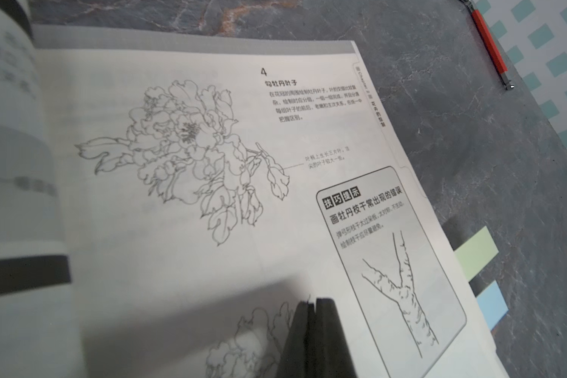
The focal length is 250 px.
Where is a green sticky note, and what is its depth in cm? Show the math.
Position in the image: (476, 252)
Edges: (466, 241), (486, 264)
Size in the image = √((486 − 466)² + (264 − 241)²) = 30 px
True size ≈ 2.3 cm
Distance = focal length × true size ÷ size in the image = 250 × 2.3 ÷ 30 = 19.2 cm
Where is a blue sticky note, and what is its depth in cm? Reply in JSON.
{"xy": [491, 301], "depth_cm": 18.2}
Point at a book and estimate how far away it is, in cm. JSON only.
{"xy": [184, 183], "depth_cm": 10.4}
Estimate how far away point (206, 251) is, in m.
0.098
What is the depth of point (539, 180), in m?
0.313
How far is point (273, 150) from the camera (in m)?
0.129
